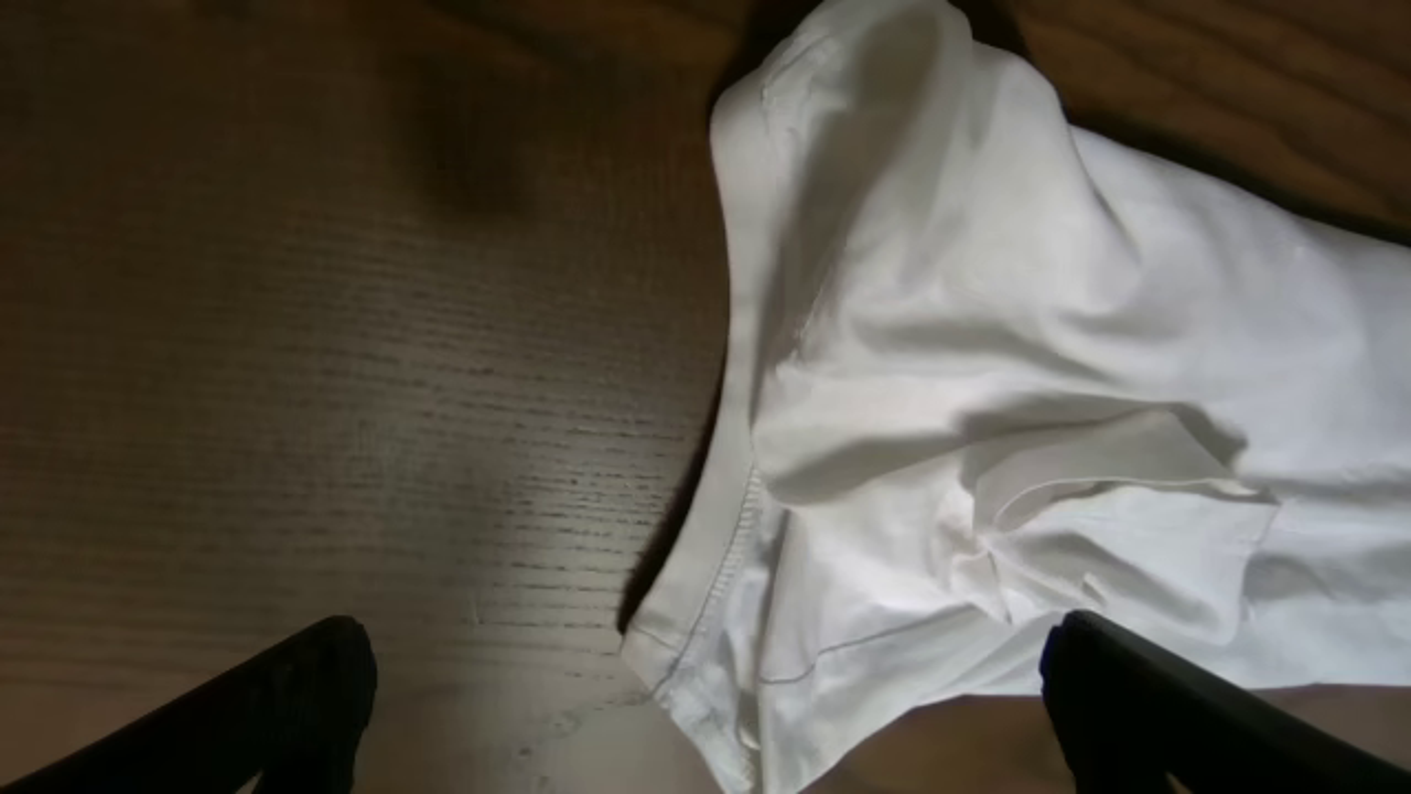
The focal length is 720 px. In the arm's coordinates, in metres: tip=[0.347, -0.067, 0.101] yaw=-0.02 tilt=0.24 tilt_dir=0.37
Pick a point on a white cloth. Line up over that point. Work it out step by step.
White cloth: pixel (1065, 400)
Going straight down, the gripper lands at: (617, 377)
Error right in the image ≈ 0.132 m
Error up in the image ≈ -0.010 m
Image right, in the arm's axes = (cos(yaw), sin(yaw)) = (cos(-0.02), sin(-0.02)) = (1.000, -0.020)
Image up, in the arm's axes = (-sin(yaw), cos(yaw)) = (0.020, 1.000)
Move = error right × image right + error up × image up = 0.132 × (1.000, -0.020) + (-0.010) × (0.020, 1.000) = (0.132, -0.013) m
Goal = tip + move = (0.347, -0.067) + (0.132, -0.013) = (0.479, -0.080) m
Length of the move = √(0.132² + (-0.013)²) = 0.133 m
Lined up already (within 0.02 m)? 0.133 ≥ 0.02, so no
